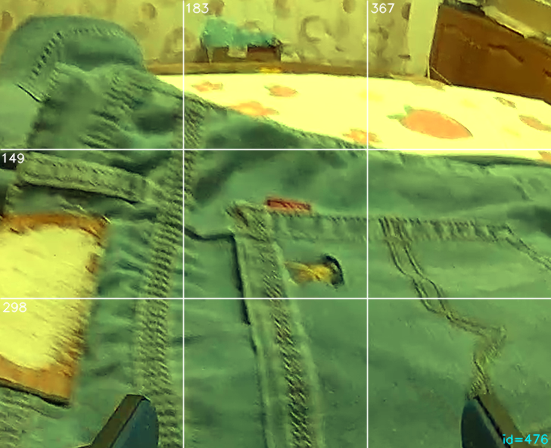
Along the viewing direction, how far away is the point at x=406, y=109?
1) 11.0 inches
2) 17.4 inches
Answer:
2
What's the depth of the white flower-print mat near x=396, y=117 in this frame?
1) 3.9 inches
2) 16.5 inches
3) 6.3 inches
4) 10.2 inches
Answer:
2
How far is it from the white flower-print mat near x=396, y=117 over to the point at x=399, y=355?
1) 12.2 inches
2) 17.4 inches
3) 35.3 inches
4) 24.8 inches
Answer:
1
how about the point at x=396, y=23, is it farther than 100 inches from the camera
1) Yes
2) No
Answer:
2
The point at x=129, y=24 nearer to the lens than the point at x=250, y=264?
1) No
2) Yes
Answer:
1
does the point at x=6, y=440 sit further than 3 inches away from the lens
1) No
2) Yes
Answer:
2
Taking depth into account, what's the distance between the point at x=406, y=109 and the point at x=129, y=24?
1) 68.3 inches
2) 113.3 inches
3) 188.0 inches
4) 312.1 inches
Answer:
1
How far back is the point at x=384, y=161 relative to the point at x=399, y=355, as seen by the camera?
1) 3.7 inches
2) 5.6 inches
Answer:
1
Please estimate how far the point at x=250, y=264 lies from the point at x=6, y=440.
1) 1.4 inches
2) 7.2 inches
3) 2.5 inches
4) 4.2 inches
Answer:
4
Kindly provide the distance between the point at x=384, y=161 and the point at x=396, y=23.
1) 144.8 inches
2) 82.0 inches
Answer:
2
